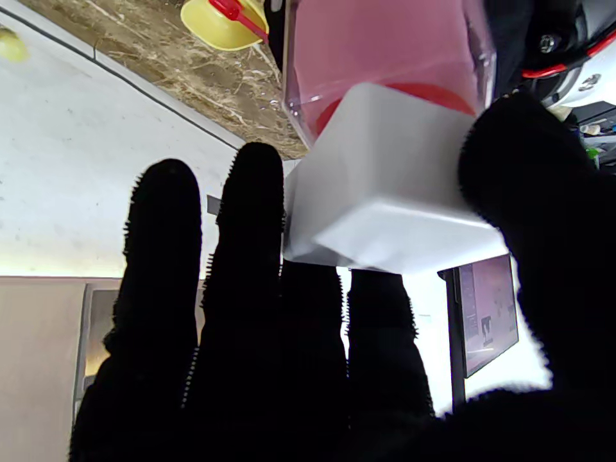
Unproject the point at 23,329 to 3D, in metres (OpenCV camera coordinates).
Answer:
(-0.310, 0.107, 0.377)

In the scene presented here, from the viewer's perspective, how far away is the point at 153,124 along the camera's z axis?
1.918 ft

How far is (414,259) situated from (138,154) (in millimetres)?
543

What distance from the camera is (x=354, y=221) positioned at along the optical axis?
83 millimetres

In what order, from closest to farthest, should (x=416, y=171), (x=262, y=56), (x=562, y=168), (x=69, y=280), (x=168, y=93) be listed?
(x=562, y=168)
(x=416, y=171)
(x=69, y=280)
(x=262, y=56)
(x=168, y=93)

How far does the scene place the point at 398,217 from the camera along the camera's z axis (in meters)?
0.08

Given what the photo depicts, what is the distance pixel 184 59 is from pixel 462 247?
1.883ft

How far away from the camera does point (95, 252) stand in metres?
0.45

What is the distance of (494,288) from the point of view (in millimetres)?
923

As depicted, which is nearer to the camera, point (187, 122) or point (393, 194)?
point (393, 194)

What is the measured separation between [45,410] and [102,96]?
42.1cm

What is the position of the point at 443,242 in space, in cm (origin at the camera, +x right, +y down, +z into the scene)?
(3.5, 0.3, 9.0)

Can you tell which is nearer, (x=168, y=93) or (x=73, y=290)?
(x=73, y=290)

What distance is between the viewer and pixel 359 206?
0.252 ft

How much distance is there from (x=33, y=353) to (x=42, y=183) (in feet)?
0.63

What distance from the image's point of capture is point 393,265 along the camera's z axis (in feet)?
0.36

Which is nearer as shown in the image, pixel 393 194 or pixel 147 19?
pixel 393 194

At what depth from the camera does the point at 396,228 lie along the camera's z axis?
0.08m

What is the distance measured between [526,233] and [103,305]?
515 mm

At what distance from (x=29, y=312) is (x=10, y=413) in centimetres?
10.3

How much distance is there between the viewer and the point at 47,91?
0.44 meters

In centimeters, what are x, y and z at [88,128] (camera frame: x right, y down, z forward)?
(-30.1, -14.1, 47.8)

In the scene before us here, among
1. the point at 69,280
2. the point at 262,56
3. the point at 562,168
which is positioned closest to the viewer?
the point at 562,168
